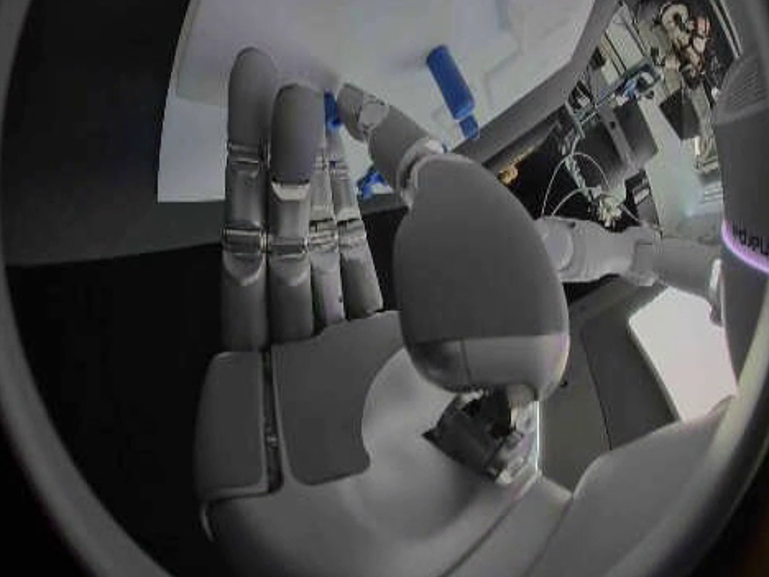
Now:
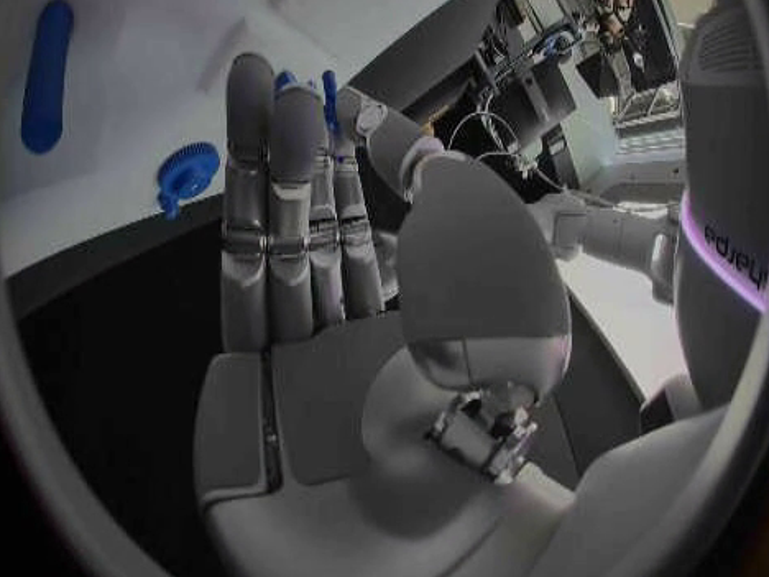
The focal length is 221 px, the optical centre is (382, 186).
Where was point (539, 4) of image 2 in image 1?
[619, 40]
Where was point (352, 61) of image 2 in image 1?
[496, 110]
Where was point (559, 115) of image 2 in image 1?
[642, 159]
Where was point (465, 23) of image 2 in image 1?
[564, 81]
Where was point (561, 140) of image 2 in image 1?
[645, 188]
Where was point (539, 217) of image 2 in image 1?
[620, 245]
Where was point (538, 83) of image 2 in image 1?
[621, 125]
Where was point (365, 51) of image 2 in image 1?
[505, 104]
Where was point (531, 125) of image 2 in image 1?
[615, 170]
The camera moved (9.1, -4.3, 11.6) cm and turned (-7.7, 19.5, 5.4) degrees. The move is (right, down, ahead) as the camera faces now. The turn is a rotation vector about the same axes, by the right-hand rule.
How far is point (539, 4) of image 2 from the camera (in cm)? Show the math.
Same point in image 1: (619, 40)
Lens distortion: too large to triangulate
Estimated depth: about 201.2 cm
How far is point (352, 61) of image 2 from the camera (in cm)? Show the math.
Same point in image 1: (496, 110)
Lens distortion: too large to triangulate
Estimated depth: about 23.3 cm
